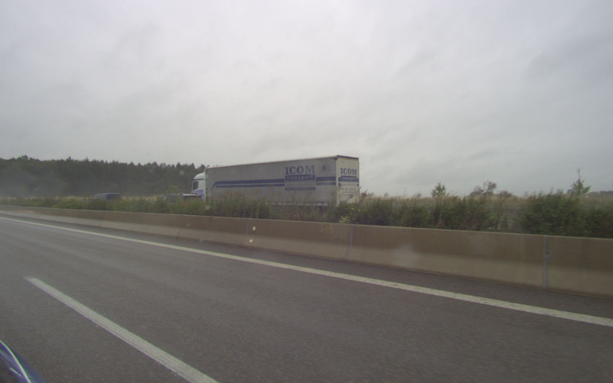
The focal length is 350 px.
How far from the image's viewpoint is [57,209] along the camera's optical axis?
854 inches

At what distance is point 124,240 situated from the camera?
11838 mm

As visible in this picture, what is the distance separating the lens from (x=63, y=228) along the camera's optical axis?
16.8 meters

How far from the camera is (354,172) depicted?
67.8ft

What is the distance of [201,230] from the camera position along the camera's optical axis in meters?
11.3

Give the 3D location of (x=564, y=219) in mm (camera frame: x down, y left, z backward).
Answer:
(450, -4257, -5904)

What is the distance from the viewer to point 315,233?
8.29m

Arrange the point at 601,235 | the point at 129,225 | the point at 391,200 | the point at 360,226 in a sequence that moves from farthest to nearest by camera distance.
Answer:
the point at 129,225 → the point at 391,200 → the point at 360,226 → the point at 601,235

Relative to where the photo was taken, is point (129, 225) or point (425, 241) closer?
point (425, 241)

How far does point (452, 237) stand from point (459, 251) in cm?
29

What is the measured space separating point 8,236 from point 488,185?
16.1 meters

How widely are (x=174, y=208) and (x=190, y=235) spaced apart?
7.23ft

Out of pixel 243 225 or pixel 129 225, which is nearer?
pixel 243 225

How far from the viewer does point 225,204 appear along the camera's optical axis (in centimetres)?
1138

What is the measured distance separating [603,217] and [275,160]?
2038cm

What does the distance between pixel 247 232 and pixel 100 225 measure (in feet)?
34.3

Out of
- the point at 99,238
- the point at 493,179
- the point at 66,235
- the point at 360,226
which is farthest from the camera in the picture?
the point at 66,235

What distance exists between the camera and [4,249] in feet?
32.5

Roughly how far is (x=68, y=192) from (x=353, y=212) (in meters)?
25.1

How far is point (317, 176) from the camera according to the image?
22324 millimetres

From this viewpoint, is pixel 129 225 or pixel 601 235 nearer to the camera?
pixel 601 235

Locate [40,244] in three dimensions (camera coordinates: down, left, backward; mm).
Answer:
(1601, 8296, -10580)

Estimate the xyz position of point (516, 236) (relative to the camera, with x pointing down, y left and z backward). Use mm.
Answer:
(708, -3421, -5818)
